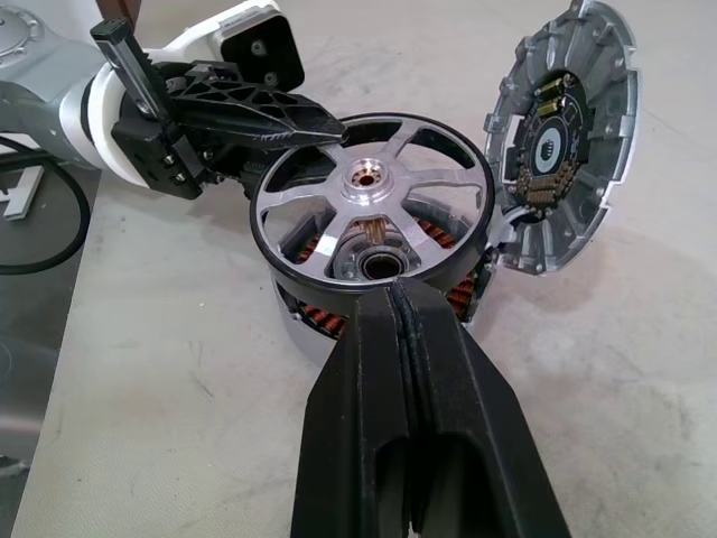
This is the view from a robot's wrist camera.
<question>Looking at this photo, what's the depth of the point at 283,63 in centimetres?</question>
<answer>21.9</answer>
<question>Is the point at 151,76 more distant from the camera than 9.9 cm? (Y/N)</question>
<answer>Y</answer>
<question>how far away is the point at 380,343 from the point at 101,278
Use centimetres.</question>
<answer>20.3</answer>
